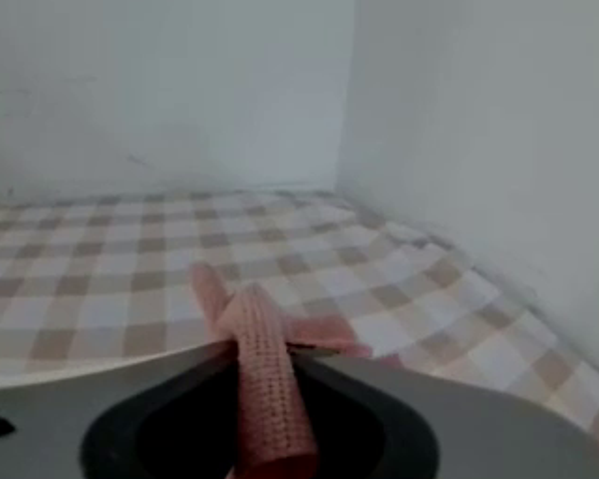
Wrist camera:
the pink cloth located at (264,375) depth: 85 mm.
the surface at (321,107) depth: 523 mm.
the surface at (496,115) to the pink cloth located at (264,375) straight line: 360 mm.
the surface at (377,38) depth (from camera): 419 mm.
sensor-to-surface at (438,343) distance: 231 mm.
dist the surface at (343,40) to the surface at (438,343): 532 mm.
the surface at (203,176) range from camera: 497 mm.
